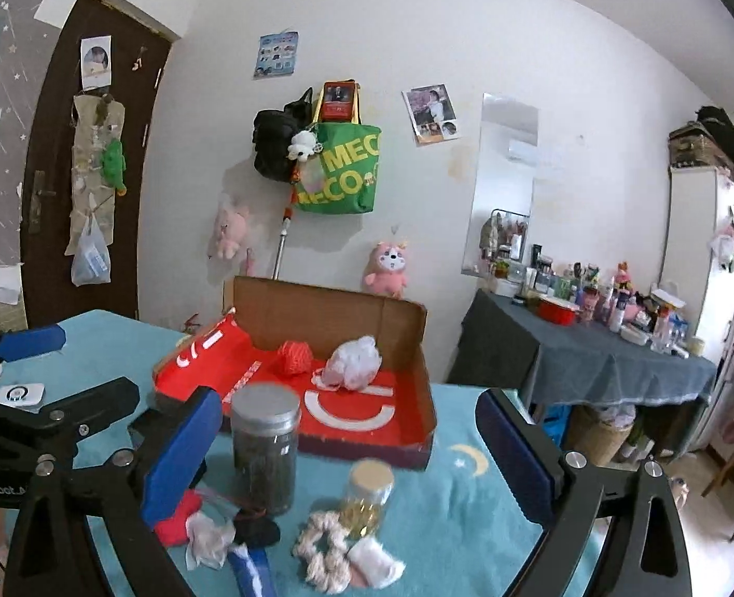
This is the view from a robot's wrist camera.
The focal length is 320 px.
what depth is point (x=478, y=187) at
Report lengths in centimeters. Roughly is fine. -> Around 133 cm
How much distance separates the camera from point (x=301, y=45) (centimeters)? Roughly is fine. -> Around 120 cm
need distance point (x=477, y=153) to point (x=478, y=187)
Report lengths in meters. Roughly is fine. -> Around 0.16 m
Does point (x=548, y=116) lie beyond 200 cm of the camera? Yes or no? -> No
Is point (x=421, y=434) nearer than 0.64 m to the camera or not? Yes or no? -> Yes
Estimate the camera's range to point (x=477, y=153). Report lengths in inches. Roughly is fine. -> Around 51 in
